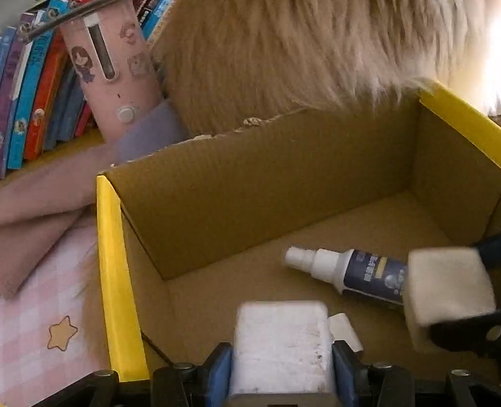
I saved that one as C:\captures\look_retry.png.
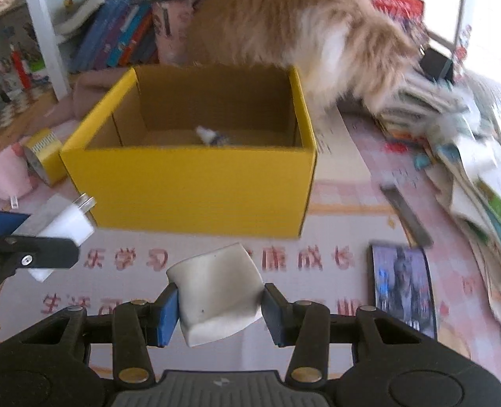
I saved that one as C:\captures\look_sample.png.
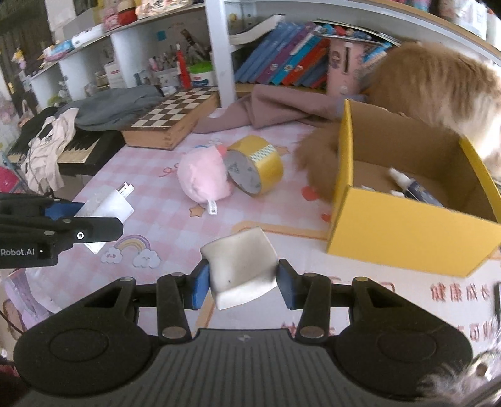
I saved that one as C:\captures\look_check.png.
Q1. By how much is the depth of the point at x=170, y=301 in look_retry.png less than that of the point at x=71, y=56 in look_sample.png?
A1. 32.0 centimeters

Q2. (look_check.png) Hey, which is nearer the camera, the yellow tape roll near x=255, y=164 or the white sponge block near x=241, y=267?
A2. The white sponge block

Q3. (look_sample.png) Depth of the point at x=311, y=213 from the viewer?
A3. 34.9 centimeters

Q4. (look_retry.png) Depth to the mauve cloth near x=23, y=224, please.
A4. 33.9 centimeters

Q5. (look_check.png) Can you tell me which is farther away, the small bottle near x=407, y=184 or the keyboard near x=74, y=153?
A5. The keyboard

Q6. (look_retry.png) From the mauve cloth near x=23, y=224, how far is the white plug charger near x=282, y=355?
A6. 33.9 centimeters

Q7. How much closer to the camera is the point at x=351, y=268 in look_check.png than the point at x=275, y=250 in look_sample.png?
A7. 4.4 centimeters

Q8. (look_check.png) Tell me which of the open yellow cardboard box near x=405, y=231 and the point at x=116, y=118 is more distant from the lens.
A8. The point at x=116, y=118

